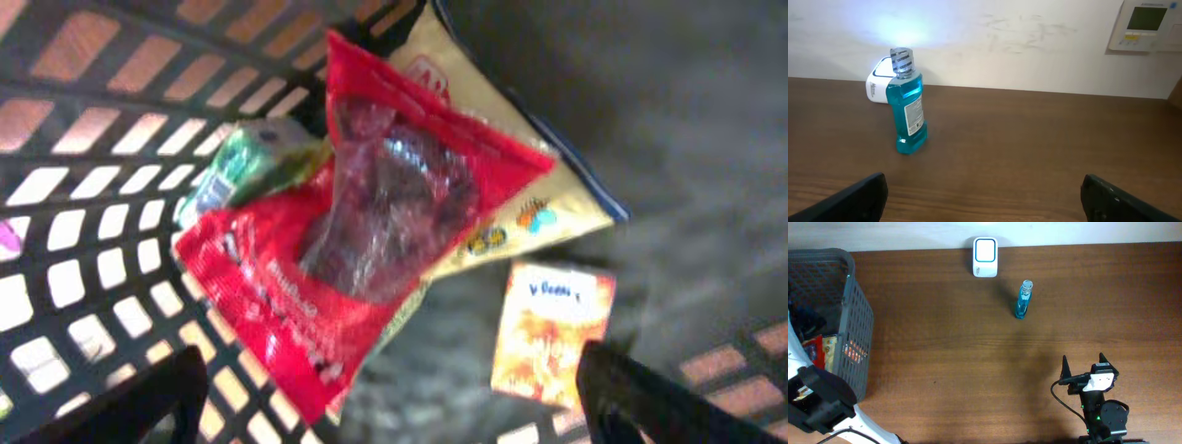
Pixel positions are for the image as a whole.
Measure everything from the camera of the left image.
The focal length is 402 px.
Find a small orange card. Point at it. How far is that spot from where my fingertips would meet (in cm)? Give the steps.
Where the fingertips would meet: at (391, 364), depth: about 9.5 cm
Small orange card: at (553, 333), depth: about 20.6 cm
Forward = object depth - fingertip depth = 20.6 - 9.5 = 11.1 cm
Right of the fingertips: about 8.3 cm
Down from the fingertips: about 2.3 cm
Straight-line distance = sqrt(forward^2 + right^2 + down^2) = sqrt(11.1^2 + 8.3^2 + 2.3^2) = 14.0 cm
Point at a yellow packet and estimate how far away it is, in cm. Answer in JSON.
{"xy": [541, 198], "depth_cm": 17.3}
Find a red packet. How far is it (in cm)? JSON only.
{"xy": [371, 234], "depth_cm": 16.2}
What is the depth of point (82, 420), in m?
0.06
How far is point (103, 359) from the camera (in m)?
0.20
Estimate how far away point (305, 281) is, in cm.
16.4
